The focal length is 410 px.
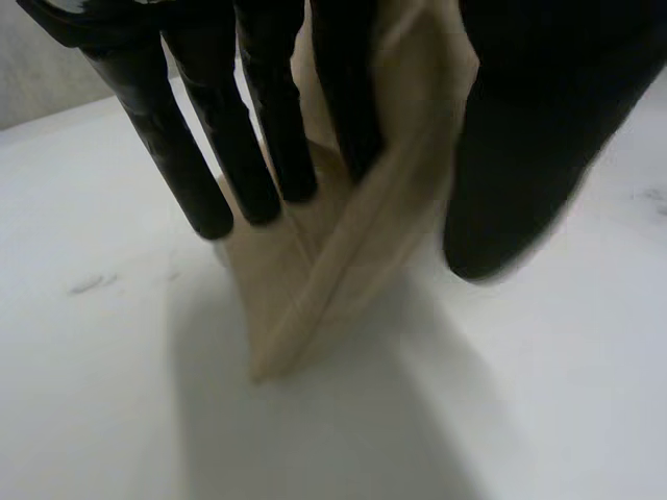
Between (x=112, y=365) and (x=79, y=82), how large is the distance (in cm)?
65.2

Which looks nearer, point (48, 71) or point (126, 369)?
point (126, 369)

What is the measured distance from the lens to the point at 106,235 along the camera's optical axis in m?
0.264

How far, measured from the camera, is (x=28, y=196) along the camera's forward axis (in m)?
0.353

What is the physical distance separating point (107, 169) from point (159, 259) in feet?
0.628

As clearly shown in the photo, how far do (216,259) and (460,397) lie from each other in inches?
5.48

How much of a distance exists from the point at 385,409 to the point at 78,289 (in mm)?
181

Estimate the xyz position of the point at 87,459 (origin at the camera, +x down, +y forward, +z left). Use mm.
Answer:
(74, 144, 88)

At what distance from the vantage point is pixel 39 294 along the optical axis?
0.226m

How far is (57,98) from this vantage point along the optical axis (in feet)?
2.133

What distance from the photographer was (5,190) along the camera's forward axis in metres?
0.382

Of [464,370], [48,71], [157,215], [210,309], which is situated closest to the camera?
[464,370]

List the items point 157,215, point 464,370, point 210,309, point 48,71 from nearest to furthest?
point 464,370 → point 210,309 → point 157,215 → point 48,71

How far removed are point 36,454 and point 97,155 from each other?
1.096 ft

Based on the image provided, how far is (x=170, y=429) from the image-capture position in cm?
14.7

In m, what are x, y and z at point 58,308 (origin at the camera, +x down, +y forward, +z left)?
(0.029, 0.212, 0.144)

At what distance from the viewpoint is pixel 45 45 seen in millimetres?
611

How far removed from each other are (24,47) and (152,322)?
2.149 feet

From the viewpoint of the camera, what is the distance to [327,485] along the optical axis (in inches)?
4.94

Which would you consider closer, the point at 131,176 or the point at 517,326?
the point at 517,326

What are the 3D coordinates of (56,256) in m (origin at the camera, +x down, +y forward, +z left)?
(0.002, 0.256, 0.175)

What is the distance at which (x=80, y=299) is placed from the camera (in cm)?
21.4

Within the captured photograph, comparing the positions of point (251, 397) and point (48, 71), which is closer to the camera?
point (251, 397)
